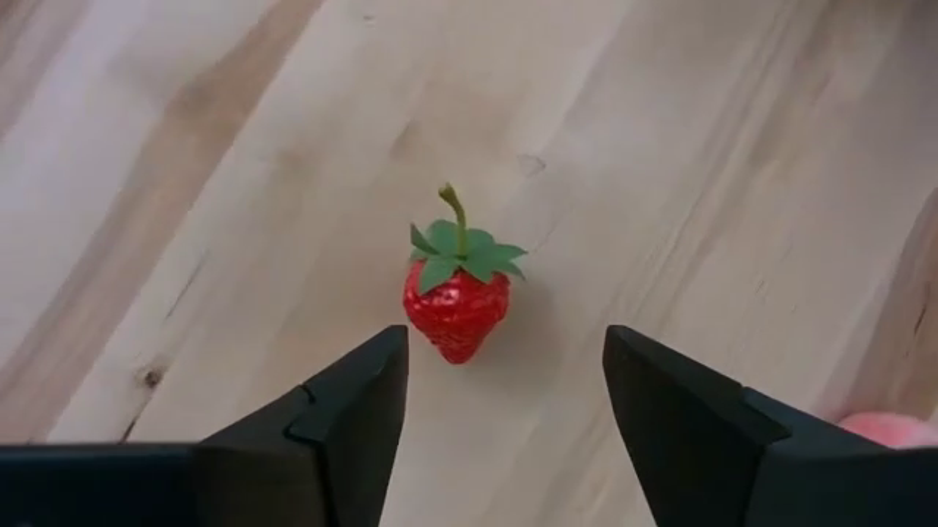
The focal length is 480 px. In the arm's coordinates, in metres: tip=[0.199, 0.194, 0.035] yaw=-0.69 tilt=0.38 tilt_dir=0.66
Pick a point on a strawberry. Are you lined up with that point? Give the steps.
Strawberry: pixel (456, 299)
Spot straight below the gripper: (497, 333)
Offset right in the picture ≈ -0.012 m
Offset up in the picture ≈ 0.010 m
Picture right, in the arm's axes = (cos(yaw), sin(yaw)) = (cos(-0.69), sin(-0.69)) = (0.771, -0.637)
Picture up, in the arm's axes = (-sin(yaw), cos(yaw)) = (0.637, 0.771)
Move = offset right × picture right + offset up × picture up = -0.012 × (0.771, -0.637) + 0.010 × (0.637, 0.771) = (-0.003, 0.015) m
Target = tip + move = (0.199, 0.194) + (-0.003, 0.015) = (0.196, 0.209) m
Distance to move = √((-0.003)² + 0.015²) = 0.015 m
Lined up (within 0.02 m)? 0.015 < 0.02, so yes
